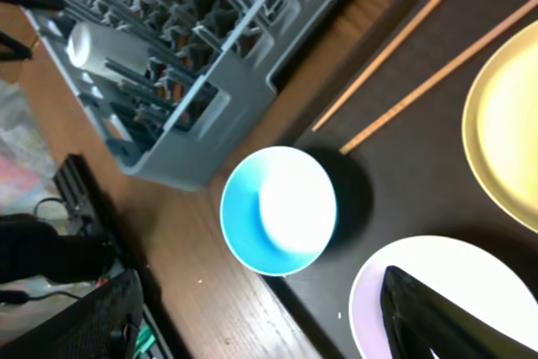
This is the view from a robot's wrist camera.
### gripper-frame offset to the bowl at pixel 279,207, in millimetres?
24 millimetres to the right, 101 millimetres down, 229 millimetres forward

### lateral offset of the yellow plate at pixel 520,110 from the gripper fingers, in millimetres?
209 millimetres to the right

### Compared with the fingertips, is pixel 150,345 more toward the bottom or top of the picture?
bottom

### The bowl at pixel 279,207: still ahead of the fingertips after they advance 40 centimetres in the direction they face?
no

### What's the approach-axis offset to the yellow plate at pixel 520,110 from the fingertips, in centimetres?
18.3 centimetres

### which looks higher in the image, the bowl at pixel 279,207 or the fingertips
the bowl at pixel 279,207

